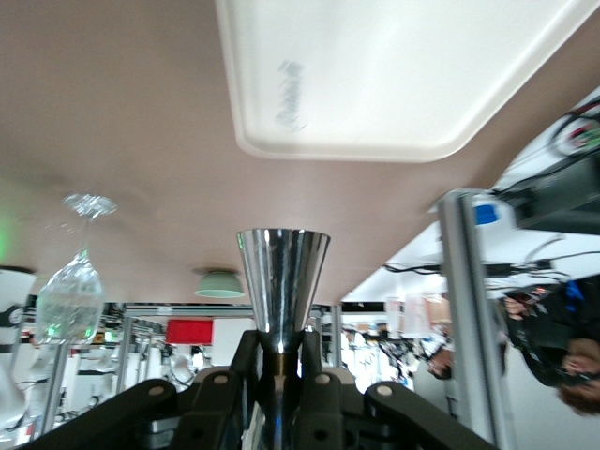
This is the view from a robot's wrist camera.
Question: Estimate the distance that separates the tray at (394,75) and the cup at (281,277).
Answer: Straight-line distance, the tray at (394,75) to the cup at (281,277): 21.5 cm.

Question: Camera distance of the spot at pixel (394,108)?
Answer: The spot at pixel (394,108) sits 32.1 cm from the camera.

Question: What distance separates the cup at (281,277) from the camera?
Answer: Measured from the camera, the cup at (281,277) is 14.1 cm away.

